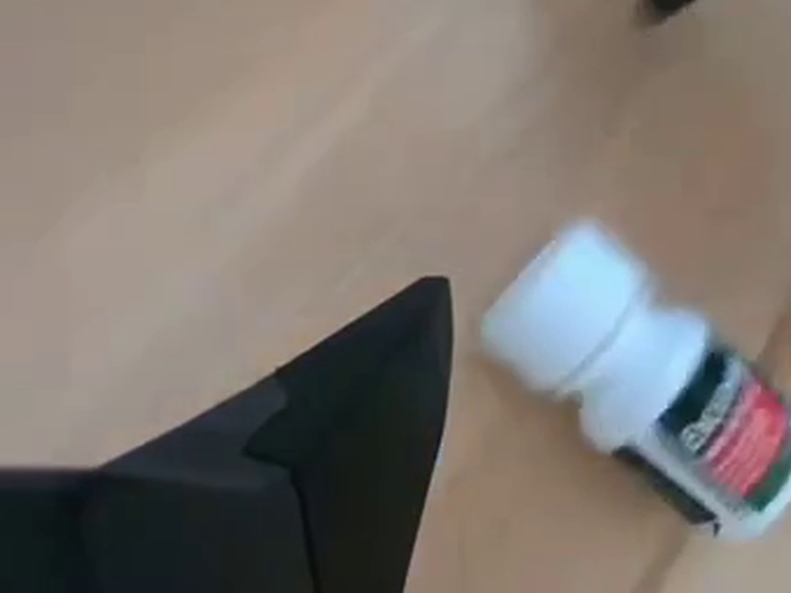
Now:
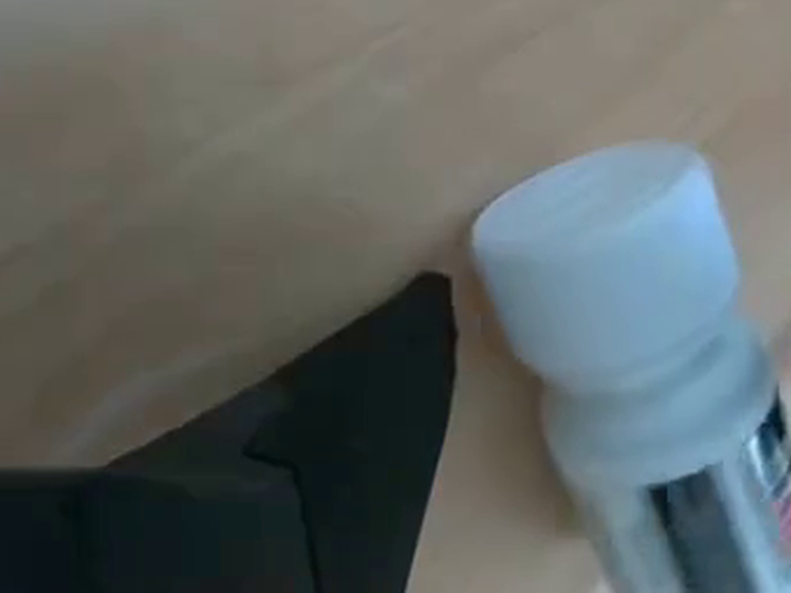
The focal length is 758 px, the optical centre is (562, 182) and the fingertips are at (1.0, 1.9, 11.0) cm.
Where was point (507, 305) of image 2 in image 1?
[501, 346]
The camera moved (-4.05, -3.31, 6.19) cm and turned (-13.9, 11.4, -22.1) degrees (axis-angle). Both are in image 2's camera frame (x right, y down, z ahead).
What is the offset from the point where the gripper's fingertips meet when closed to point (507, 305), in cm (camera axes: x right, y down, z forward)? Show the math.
Match in image 1: (501, 346)
Lens distortion: small
Corrected for the turn = (501, 346) rotated by (13.9, -11.4, 22.1) degrees = (326, 101)
Disparity in y = 101 − 305 = -204 px
Pixels from centre = 101 − 182 = -81 px
Depth = (focal length × move down − pixels from centre × move ahead) ÷ disparity = (758 × (-3.31) − (-81) × 6.19) ÷ (-204) = (-2508.98 − (-501.39)) ÷ (-204) = -2007.59 ÷ (-204) = 9.8 cm
Right of the camera = (x − centre x) × depth ÷ focal length = (507 − 562) × 9.8 ÷ 758 = -0.7 cm
Down from the camera = (y − centre y) × depth ÷ focal length = (305 − 182) × 9.8 ÷ 758 = 1.6 cm
Offset = (right, down, depth) − fingertips = (-0.7, 1.6, 9.8) − (1.0, 1.9, 11.0) = (-1.7, -0.3, -1.2) cm
Is that point where the fingertips would close? yes
